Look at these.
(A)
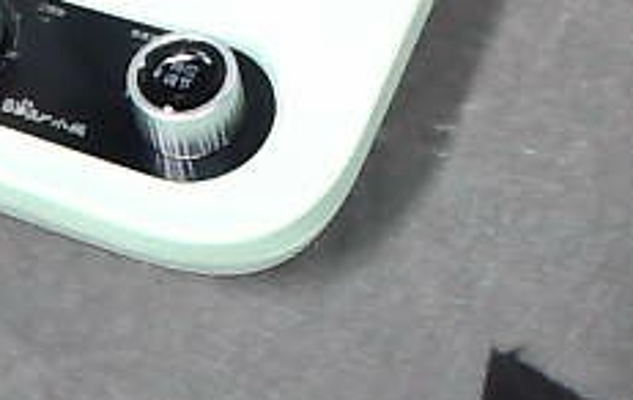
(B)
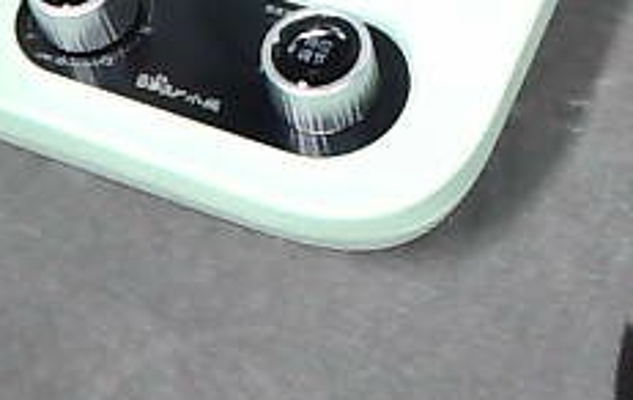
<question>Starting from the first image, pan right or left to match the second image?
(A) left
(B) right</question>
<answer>A</answer>
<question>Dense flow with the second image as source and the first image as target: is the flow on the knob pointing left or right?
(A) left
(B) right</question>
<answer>A</answer>
